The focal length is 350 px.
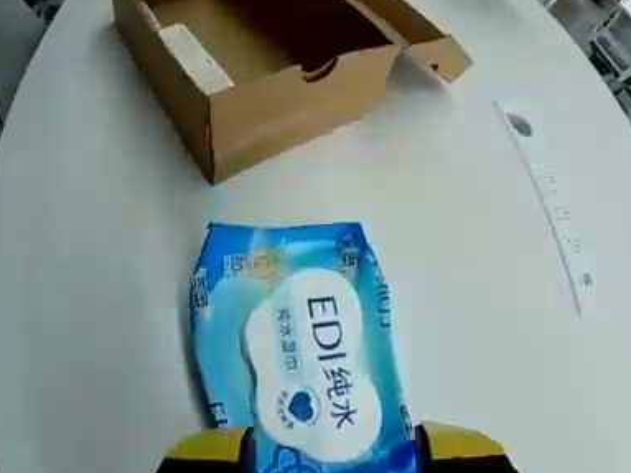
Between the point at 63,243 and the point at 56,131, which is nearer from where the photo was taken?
the point at 63,243

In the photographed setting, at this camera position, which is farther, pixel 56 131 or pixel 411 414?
pixel 56 131

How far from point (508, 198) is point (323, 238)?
225 mm

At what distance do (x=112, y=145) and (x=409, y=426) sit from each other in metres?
0.30

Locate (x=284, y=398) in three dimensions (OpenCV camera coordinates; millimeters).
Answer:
(-17, 83, 165)

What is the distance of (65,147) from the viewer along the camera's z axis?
23.9 cm

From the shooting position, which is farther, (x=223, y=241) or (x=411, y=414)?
(x=411, y=414)

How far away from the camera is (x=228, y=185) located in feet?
0.84

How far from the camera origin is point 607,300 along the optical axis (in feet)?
1.01

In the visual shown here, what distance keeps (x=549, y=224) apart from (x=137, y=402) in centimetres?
41.7

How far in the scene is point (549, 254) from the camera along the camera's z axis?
0.31 metres

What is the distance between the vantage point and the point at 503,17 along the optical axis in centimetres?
54.9

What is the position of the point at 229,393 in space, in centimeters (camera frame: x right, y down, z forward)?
(-4.5, 7.9, 16.1)

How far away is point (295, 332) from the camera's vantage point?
18.2 centimetres

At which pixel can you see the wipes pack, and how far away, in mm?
(300, 356), 177 mm

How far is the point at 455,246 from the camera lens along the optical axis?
0.28 metres

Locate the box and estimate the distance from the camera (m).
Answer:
(259, 43), 0.323 m

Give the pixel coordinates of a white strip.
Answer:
(547, 192)

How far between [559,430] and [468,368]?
0.14 metres

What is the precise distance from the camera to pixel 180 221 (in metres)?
0.24
